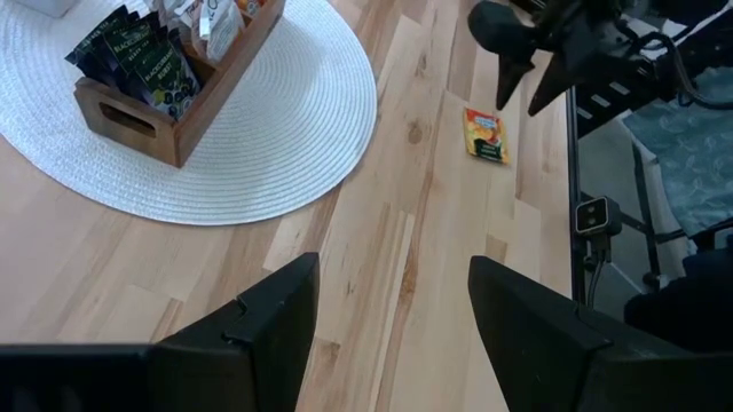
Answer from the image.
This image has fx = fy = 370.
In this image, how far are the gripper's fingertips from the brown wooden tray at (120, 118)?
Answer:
approx 28.4 cm
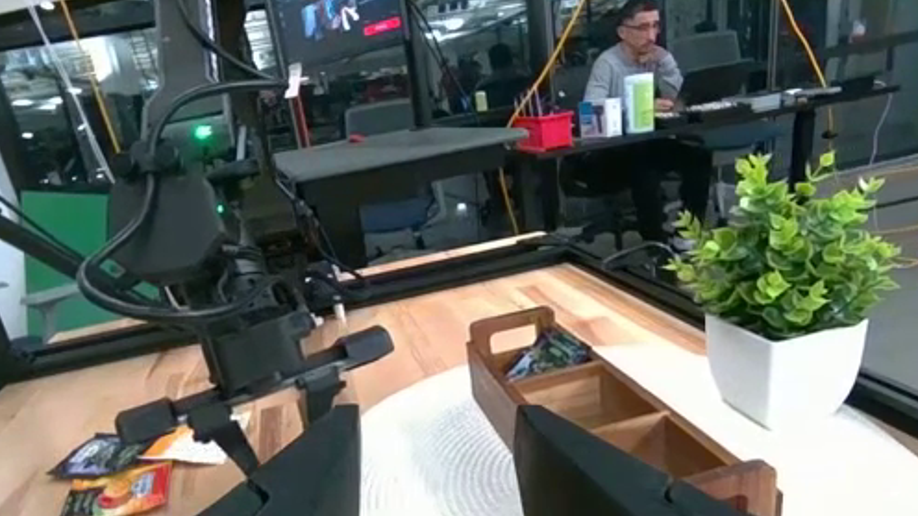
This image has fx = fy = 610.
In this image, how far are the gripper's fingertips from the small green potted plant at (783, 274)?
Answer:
approx 32.3 cm
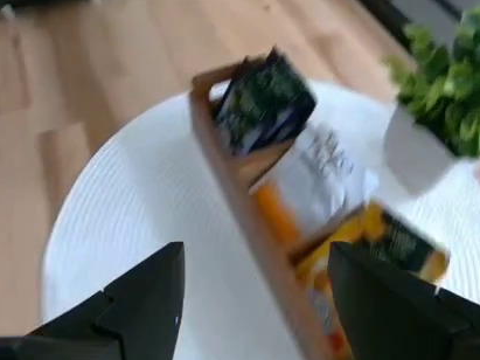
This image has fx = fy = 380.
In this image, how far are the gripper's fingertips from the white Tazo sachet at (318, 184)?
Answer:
approx 17.5 cm
